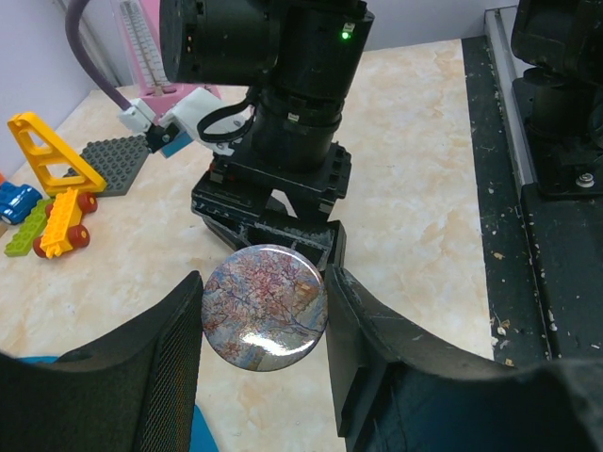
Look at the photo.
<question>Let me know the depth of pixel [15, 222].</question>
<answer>542 millimetres</answer>
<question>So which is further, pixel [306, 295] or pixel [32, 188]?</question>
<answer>pixel [32, 188]</answer>
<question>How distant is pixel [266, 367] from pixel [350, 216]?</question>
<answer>308 millimetres</answer>
